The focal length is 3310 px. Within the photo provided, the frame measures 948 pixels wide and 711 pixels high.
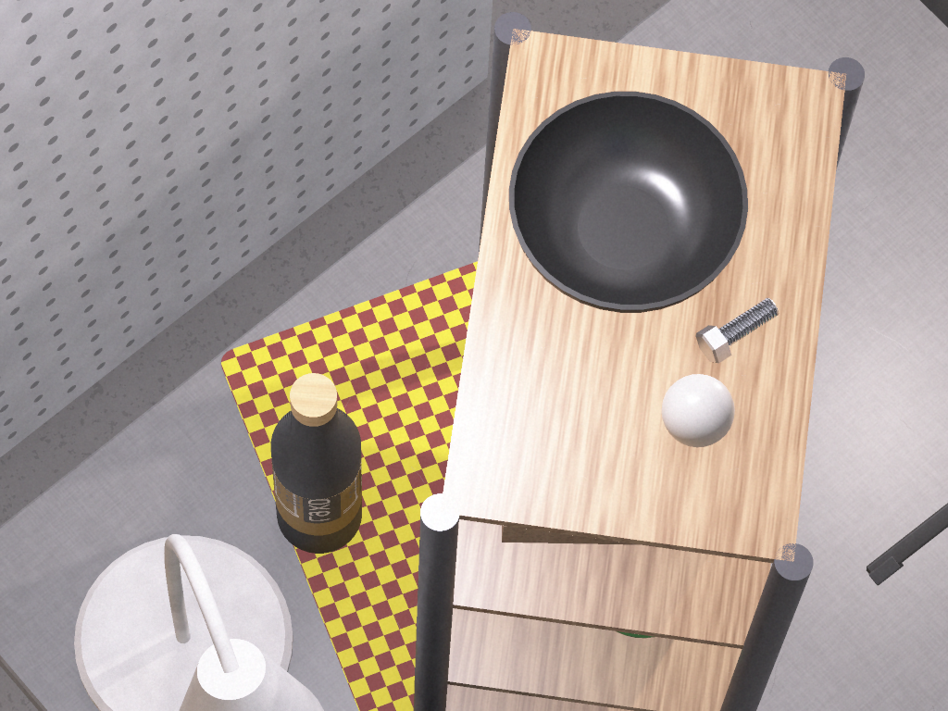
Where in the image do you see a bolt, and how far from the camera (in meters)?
(734, 330), 1.829 meters

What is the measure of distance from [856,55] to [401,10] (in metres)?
0.750

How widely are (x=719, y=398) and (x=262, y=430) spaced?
2.042ft

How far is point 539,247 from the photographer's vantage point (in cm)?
184.1

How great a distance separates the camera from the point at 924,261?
240.6cm

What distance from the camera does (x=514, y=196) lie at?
5.983 ft

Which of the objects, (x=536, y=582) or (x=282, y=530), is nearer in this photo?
(x=536, y=582)

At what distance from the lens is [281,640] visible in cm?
226.9

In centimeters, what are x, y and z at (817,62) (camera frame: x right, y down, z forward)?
(25.6, -21.8, 246.3)

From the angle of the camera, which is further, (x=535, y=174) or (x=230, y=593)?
(x=230, y=593)

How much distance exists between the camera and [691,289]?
1.806 meters

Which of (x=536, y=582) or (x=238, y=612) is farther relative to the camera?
(x=238, y=612)

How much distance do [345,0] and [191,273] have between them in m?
0.380

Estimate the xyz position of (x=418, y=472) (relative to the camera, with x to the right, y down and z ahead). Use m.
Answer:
(-0.039, 0.083, 2.335)

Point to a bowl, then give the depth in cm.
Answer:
(628,201), 186.7 cm

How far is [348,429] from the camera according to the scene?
2175mm

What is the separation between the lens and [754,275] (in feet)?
6.093

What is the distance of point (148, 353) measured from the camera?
3305mm

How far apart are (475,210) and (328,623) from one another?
0.330m
